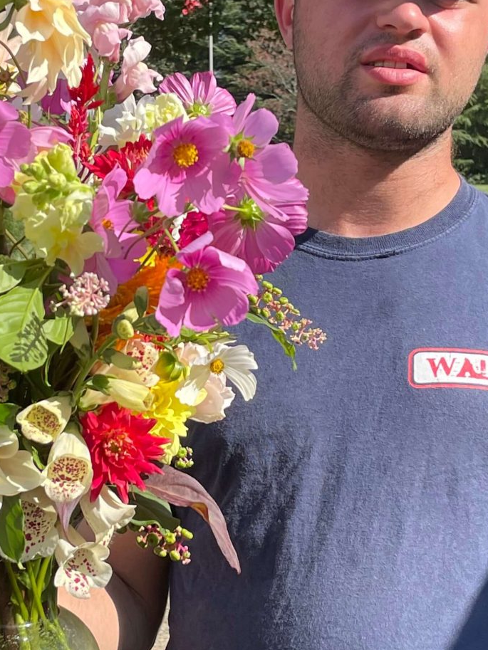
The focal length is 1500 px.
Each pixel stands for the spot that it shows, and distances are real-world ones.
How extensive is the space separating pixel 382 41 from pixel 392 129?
0.37 ft

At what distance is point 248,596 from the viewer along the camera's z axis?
1.81 m

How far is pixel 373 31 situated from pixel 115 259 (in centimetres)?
62

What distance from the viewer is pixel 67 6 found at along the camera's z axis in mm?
1467

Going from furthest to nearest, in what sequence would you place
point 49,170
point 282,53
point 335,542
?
point 282,53
point 335,542
point 49,170

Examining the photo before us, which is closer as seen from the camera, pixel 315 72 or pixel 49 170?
pixel 49 170

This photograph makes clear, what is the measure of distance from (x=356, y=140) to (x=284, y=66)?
35.4 meters

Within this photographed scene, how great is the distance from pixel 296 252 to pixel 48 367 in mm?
547

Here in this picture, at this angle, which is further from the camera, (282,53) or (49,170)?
(282,53)

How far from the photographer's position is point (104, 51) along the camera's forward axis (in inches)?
62.7

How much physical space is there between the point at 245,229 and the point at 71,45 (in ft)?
0.83

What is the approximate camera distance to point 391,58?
191cm

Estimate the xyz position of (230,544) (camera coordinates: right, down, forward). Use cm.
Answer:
(-2, 24, 166)

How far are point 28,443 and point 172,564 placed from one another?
0.54 m

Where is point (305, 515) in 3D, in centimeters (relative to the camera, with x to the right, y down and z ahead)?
(7, 23, 180)

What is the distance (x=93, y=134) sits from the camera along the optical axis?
4.98 feet

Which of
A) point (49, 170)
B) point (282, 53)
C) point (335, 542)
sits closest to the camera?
point (49, 170)

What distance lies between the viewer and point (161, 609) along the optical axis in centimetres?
206

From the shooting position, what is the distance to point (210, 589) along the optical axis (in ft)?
6.07

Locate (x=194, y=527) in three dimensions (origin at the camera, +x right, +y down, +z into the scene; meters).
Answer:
(-0.06, 0.26, 1.90)

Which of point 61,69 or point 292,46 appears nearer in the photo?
point 61,69

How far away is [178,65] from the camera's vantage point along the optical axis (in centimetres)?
2186

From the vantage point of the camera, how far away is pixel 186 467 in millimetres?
1850
